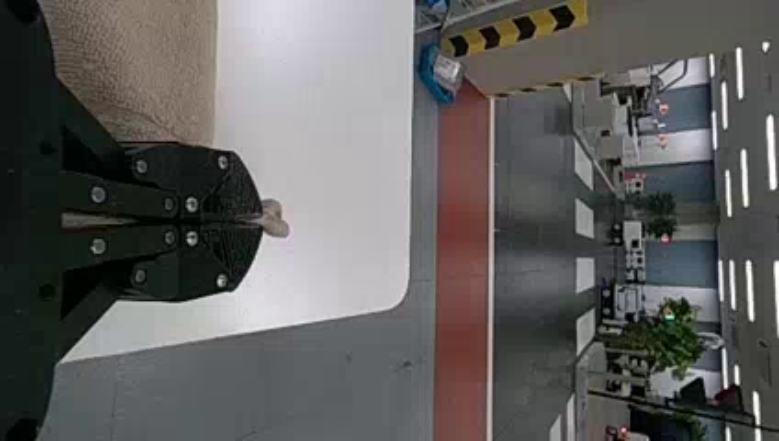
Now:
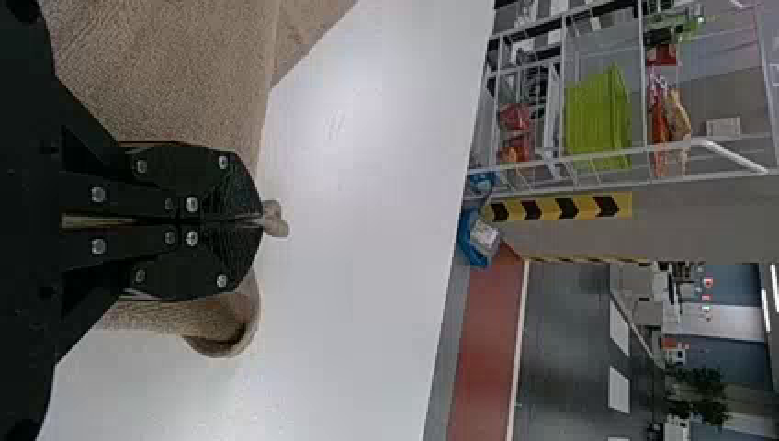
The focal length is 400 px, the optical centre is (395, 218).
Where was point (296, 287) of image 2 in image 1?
out of view
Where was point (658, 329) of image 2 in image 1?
[618, 163]
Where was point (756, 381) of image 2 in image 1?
[702, 194]
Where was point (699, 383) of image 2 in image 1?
[654, 206]
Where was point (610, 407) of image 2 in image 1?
[577, 233]
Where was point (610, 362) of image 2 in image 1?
[576, 196]
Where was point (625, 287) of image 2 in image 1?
[588, 124]
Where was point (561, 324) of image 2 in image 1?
[529, 161]
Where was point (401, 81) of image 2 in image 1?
out of view
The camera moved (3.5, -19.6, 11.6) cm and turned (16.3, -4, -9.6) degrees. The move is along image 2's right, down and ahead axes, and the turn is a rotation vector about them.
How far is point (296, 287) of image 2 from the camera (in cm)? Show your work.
Match in image 1: out of view, so can't triangulate
Depth by eye ≈ 28.6 cm
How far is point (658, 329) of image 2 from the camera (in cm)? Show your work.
Match in image 1: (618, 163)
Lens distortion: small
Corrected for the turn = (618, 163) rotated by (-16.3, 4, 9.6) degrees = (657, 320)
Disparity in y = 320 - 329 = -9 px, too small to triangulate
Depth by eye ≈ 1022.0 cm
